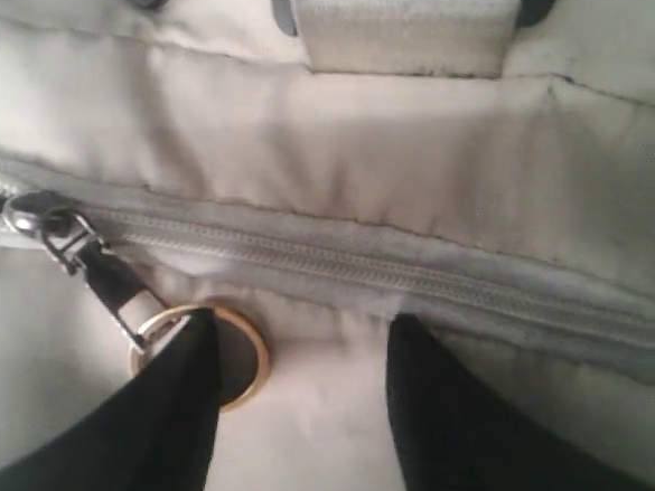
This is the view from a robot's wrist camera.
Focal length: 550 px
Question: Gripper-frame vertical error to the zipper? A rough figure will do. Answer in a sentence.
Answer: In the tool frame, the up-or-down offset from the tool line to the zipper is 3 cm up.

